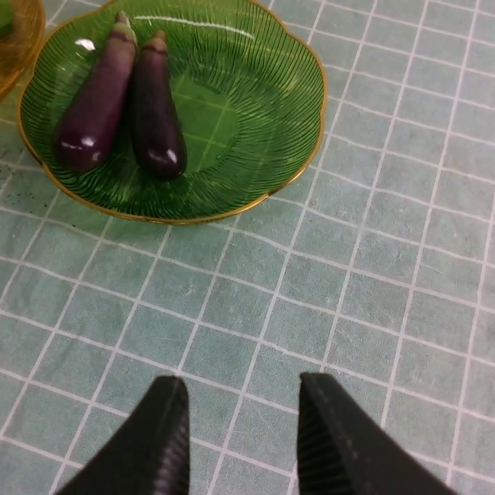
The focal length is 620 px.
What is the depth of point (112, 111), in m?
0.501
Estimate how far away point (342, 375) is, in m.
0.438
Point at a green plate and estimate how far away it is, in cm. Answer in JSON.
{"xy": [248, 80], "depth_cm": 56.2}
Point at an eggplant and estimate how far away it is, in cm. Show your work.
Position in the image: (86, 128)
Opposite edges: (82, 82), (124, 105)
Apparent size = √((124 - 82)² + (105 - 82)²) = 48 px
Real size ≈ 3.9 cm
Distance from the camera = focal length · real size / apparent size = 620 · 3.9 / 48 = 50.4 cm
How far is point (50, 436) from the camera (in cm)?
41.5
